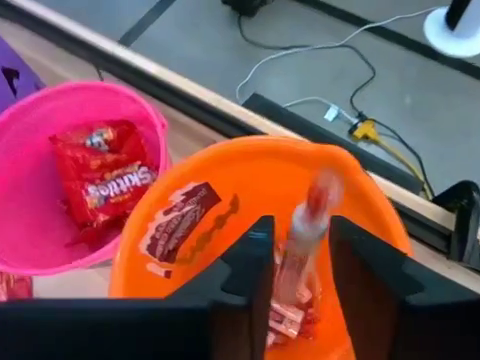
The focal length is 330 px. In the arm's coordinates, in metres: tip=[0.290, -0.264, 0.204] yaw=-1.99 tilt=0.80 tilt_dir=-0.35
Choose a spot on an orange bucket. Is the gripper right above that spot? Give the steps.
Orange bucket: at (178, 222)
Going straight down, the gripper lands at: (305, 293)
Gap right in the image: about -0.087 m
Gap up in the image: about 0.037 m
Image right, in the arm's axes = (cos(yaw), sin(yaw)) = (cos(-1.99), sin(-1.99)) = (-0.407, -0.913)
Image up, in the arm's axes = (-sin(yaw), cos(yaw)) = (0.913, -0.407)
Move = gap right * image right + gap up * image up = -0.087 * (-0.407, -0.913) + 0.037 * (0.913, -0.407) = (0.069, 0.064) m
New position = tip + move = (0.290, -0.264) + (0.069, 0.064) = (0.359, -0.200) m
Length of the move = sqrt(0.069^2 + 0.064^2) = 0.094 m
Lined up (within 0.02 m)? 0.094 >= 0.02, so no
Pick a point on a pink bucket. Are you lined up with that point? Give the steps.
Pink bucket: at (20, 190)
Going straight down, the gripper lands at: (305, 293)
Gap right in the image: about -0.229 m
Gap up in the image: about 0.072 m
Image right, in the arm's axes = (cos(yaw), sin(yaw)) = (cos(-1.99), sin(-1.99)) = (-0.407, -0.913)
Image up, in the arm's axes = (-sin(yaw), cos(yaw)) = (0.913, -0.407)
Move = gap right * image right + gap up * image up = -0.229 * (-0.407, -0.913) + 0.072 * (0.913, -0.407) = (0.159, 0.180) m
New position = tip + move = (0.290, -0.264) + (0.159, 0.180) = (0.449, -0.084) m
Length of the move = sqrt(0.159^2 + 0.180^2) = 0.240 m
Lined up (within 0.02 m)? 0.240 >= 0.02, so no
